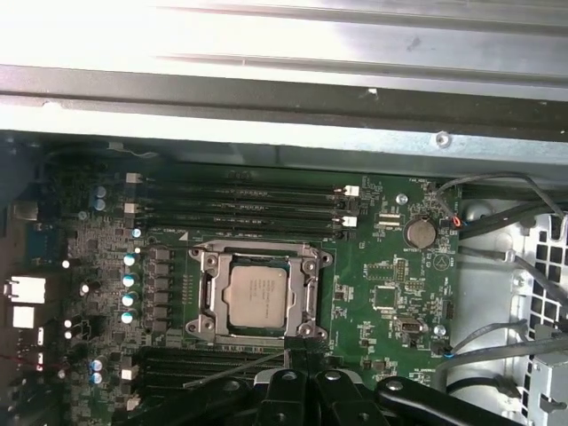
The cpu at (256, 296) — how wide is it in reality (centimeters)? 4.4 centimetres
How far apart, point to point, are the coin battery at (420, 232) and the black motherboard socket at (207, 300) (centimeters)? 16.1 centimetres
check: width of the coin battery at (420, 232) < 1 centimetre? No
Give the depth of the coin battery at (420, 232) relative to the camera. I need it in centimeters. 25.2 centimetres
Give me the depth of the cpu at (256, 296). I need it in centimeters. 25.0 centimetres
